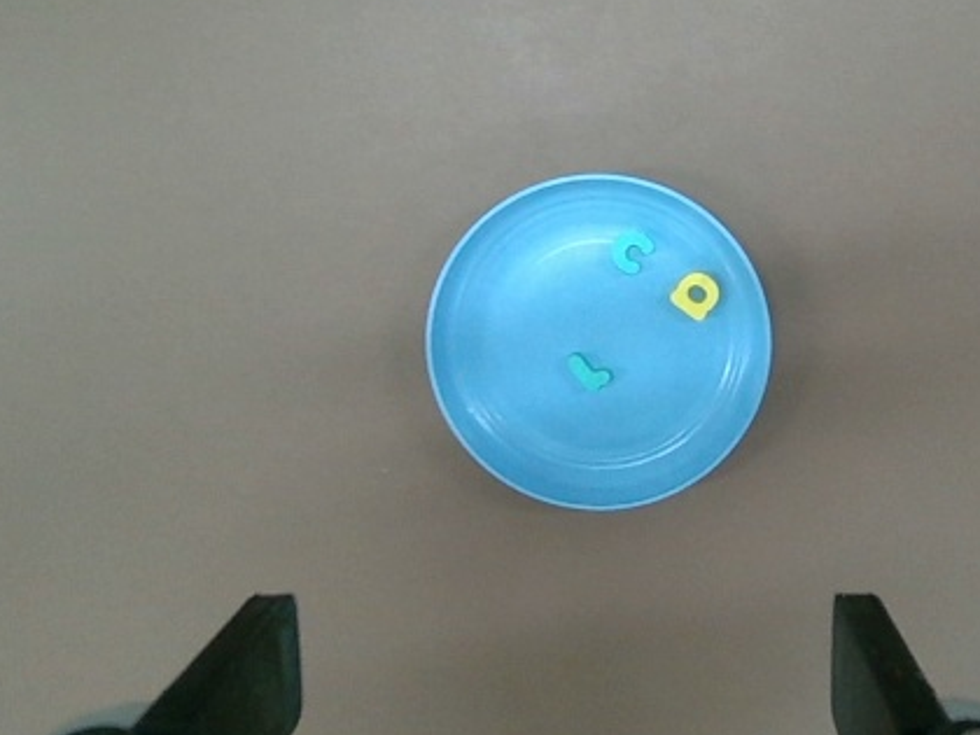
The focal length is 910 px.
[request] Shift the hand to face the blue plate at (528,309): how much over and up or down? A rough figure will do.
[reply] Left: 5cm / up: 1cm
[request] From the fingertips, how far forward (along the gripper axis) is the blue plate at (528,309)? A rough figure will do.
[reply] 37cm
